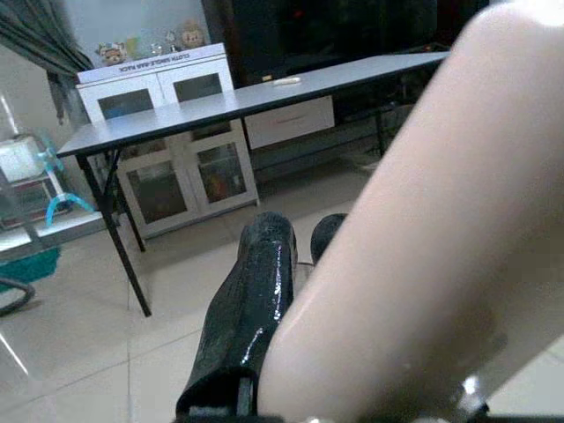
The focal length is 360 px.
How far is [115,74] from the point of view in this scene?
1.495 m

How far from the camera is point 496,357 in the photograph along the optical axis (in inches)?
2.50

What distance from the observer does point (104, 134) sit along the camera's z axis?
1186 mm

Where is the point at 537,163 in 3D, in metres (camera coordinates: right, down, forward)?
(0.032, -0.006, 0.045)

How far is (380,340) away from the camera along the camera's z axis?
0.061m

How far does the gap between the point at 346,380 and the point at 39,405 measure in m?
1.290

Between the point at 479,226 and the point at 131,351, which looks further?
the point at 131,351

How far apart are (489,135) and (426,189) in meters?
0.011

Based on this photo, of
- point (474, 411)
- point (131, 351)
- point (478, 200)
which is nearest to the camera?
point (478, 200)

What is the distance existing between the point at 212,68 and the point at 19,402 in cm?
140.8

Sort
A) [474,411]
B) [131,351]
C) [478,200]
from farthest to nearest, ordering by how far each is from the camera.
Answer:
1. [131,351]
2. [474,411]
3. [478,200]

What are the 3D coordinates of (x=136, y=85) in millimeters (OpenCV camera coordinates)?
(-630, -532, 1536)

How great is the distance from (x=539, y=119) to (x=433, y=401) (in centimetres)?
5.1

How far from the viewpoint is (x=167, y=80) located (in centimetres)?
157.7

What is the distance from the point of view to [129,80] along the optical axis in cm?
152.1

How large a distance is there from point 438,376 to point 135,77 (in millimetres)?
1708

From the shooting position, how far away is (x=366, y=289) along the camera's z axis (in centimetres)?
6.0

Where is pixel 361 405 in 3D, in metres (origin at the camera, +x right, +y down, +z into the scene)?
(0.014, 0.036, 0.064)

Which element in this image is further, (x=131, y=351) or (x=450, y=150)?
(x=131, y=351)

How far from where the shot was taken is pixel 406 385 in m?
0.062

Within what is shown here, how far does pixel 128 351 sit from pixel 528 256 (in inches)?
50.77

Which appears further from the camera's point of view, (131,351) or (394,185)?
(131,351)

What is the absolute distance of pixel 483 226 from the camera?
0.049 meters
